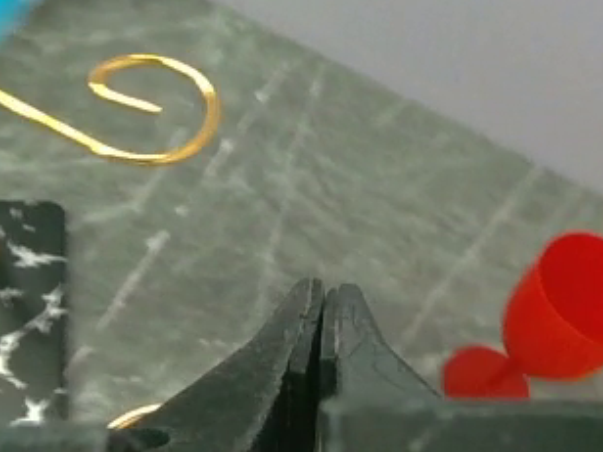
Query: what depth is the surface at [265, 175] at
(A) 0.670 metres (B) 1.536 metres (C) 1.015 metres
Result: A
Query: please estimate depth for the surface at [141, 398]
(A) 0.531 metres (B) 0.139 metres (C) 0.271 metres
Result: A
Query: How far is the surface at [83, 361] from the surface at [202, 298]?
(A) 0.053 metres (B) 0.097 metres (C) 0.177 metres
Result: B
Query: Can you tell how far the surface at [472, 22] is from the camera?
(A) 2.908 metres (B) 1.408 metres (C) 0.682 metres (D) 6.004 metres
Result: C
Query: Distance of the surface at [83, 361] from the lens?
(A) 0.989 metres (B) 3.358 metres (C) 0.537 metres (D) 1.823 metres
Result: C
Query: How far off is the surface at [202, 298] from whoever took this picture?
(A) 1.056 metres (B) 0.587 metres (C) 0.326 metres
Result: B
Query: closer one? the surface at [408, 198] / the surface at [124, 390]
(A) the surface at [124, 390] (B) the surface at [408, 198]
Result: A
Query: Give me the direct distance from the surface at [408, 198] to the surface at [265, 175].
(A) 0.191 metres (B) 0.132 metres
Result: B
